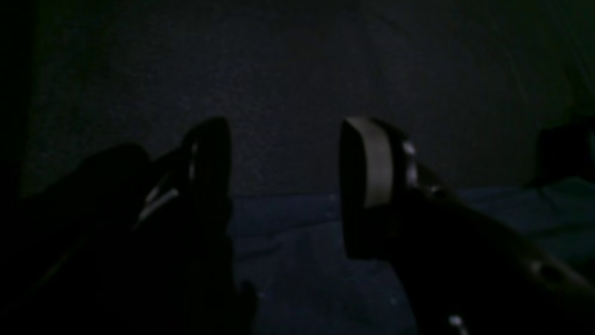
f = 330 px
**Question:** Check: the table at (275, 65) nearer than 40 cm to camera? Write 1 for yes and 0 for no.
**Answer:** 1

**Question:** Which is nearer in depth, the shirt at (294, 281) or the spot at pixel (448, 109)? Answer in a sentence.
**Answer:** Comparing how far the shirt at (294, 281) and the spot at pixel (448, 109) are from the camera, the nearer is the shirt at (294, 281).

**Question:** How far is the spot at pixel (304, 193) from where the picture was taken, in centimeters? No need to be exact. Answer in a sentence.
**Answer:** The z-distance from the camera to the spot at pixel (304, 193) is 21 cm.

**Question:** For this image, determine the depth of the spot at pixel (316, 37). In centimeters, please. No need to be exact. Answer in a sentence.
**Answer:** From the lens, the spot at pixel (316, 37) is about 26 cm away.

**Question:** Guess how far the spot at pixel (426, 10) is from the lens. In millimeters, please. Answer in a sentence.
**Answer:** Looking through the camera, the spot at pixel (426, 10) is about 350 mm away.

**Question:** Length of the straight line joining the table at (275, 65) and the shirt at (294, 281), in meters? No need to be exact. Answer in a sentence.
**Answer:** Between the table at (275, 65) and the shirt at (294, 281), the distance is 0.15 m.

